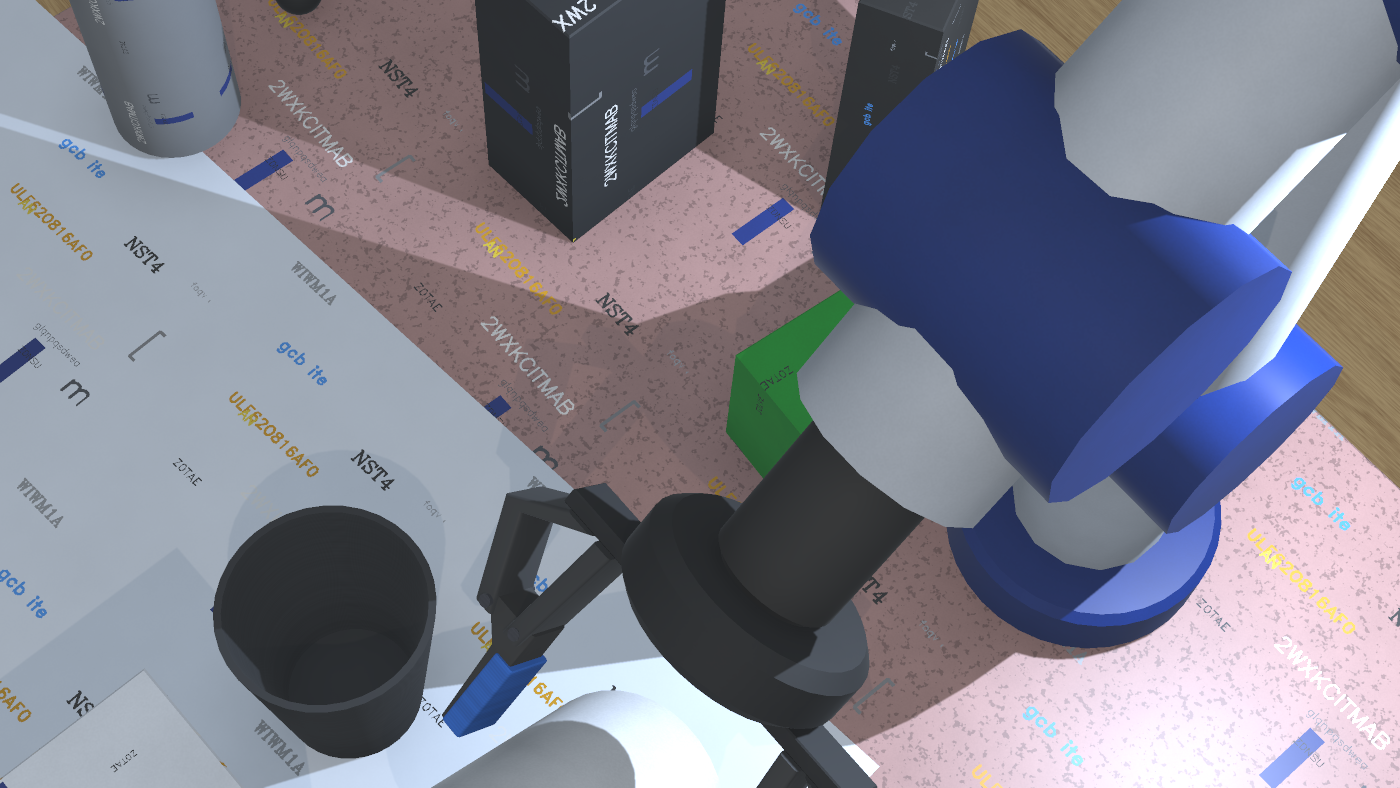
Operator: The cup located at x=330, y=626 is how far from the camera? Use a full sentence.
Robot: The depth of the cup located at x=330, y=626 is 862 millimeters.
Operator: How far into the scene is pixel x=840, y=41, counting from the camera? Use a full sentence.
Robot: The depth of pixel x=840, y=41 is 1033 millimeters.
Operator: For this image, determine the depth of pixel x=497, y=68. Use a full sentence.
Robot: Pixel x=497, y=68 has a depth from the camera of 902 millimeters.
Operator: what depth is pixel x=487, y=2 at
Use a full sentence.
Robot: Relative to the camera, pixel x=487, y=2 sits at a depth of 864 millimeters.
